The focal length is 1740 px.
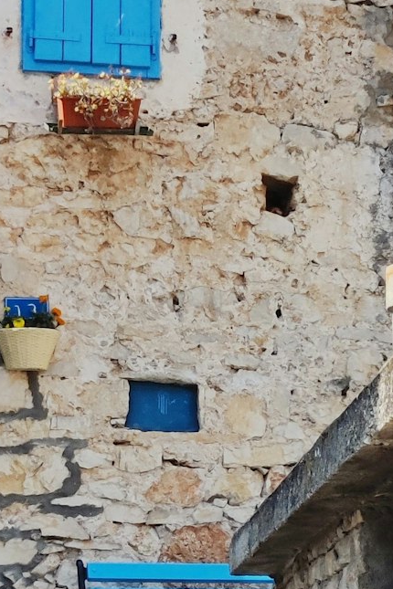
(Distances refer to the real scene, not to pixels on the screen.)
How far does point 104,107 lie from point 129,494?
185cm

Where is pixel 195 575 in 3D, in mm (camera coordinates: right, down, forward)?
(-7, 1267, 7838)

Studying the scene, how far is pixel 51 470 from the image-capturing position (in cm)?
815

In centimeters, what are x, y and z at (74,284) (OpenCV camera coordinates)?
(-59, -5, 838)

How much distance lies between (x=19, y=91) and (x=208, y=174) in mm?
1025

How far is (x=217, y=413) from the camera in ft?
27.6

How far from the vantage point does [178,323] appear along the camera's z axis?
8.47m

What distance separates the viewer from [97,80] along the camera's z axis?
333 inches

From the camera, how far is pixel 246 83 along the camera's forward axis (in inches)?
344

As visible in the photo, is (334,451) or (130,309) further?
(130,309)

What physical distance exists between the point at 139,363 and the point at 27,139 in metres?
1.22

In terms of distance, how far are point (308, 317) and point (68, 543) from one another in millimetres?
1654

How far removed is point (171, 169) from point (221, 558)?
75.5 inches

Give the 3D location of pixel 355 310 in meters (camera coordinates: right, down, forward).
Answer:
(0.79, 0.08, 8.71)

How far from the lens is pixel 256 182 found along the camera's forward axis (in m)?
8.70

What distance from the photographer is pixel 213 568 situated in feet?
26.0

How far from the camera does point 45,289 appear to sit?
8324 millimetres

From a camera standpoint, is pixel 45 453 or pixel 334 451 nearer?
pixel 334 451

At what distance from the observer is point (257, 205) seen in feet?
28.5

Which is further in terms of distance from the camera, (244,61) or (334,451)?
(244,61)

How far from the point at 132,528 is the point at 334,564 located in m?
3.28
